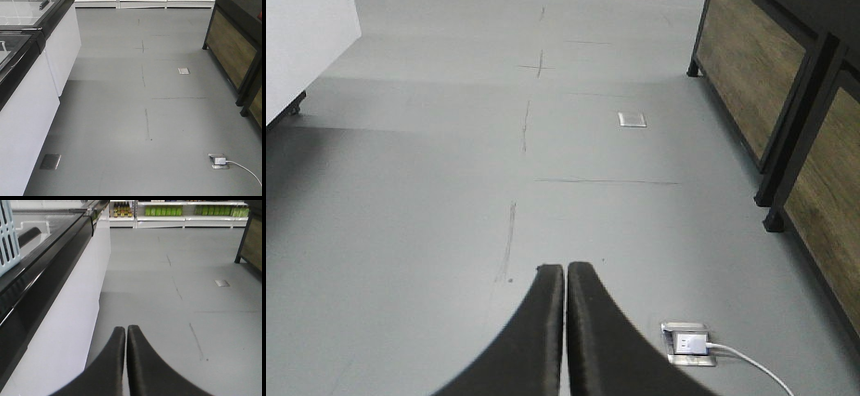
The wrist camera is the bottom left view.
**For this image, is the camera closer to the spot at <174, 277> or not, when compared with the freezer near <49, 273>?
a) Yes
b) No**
b

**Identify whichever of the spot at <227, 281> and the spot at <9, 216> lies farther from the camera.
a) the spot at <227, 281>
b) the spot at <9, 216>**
a

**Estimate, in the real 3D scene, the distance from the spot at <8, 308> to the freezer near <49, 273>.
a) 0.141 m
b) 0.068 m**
a

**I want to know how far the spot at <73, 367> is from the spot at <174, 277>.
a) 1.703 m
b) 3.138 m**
a

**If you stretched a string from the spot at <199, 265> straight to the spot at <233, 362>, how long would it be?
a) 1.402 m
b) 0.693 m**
a

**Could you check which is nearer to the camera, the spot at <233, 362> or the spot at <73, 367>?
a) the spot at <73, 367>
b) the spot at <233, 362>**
a

